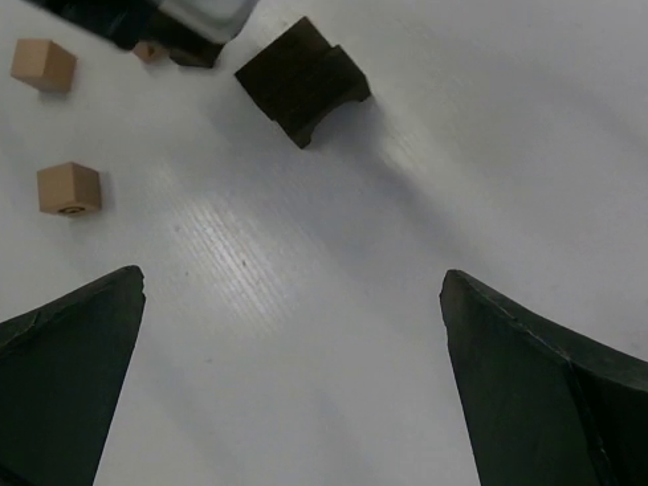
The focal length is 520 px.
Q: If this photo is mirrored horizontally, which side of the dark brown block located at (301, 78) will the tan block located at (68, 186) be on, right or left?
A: right
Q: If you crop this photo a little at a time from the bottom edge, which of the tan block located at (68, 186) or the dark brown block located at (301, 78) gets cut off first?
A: the tan block
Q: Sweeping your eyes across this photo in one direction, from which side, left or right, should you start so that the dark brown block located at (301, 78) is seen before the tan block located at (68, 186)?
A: right
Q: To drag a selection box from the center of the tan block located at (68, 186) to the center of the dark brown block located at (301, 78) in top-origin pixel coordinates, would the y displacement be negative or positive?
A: negative
